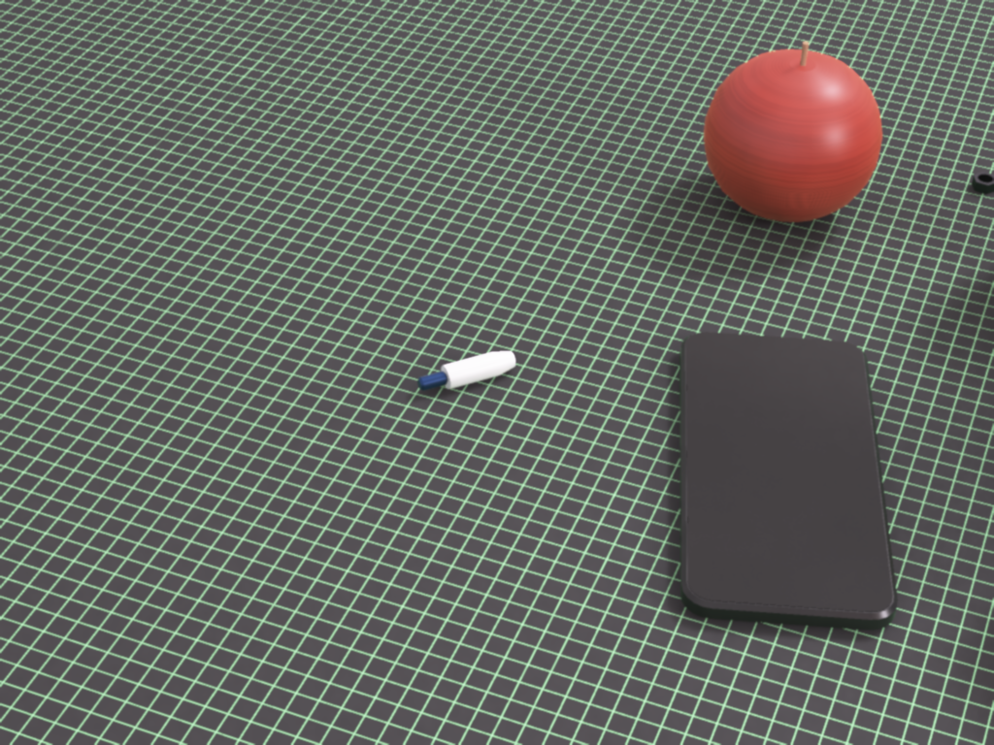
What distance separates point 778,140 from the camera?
2.541 ft

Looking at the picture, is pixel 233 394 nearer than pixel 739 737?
No

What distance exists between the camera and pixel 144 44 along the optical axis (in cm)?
92.4

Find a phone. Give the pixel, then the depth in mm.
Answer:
(781, 484), 677 mm

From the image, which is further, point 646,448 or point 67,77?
point 67,77

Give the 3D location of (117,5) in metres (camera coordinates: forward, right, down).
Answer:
(0.954, -0.191, -0.185)

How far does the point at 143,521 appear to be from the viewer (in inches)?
26.20

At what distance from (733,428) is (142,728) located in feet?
0.797

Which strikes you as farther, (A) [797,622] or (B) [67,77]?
(B) [67,77]

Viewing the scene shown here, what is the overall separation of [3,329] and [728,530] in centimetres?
29.8

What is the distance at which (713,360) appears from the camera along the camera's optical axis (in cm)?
73.1

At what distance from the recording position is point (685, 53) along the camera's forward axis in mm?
931

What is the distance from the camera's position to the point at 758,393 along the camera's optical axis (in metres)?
0.716

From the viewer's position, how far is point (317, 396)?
2.365ft

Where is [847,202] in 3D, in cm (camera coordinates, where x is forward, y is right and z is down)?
(80.4, 14.9, -7.2)

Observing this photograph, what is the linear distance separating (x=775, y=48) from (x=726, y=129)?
0.547ft

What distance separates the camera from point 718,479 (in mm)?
678

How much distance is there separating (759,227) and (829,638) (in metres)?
0.239
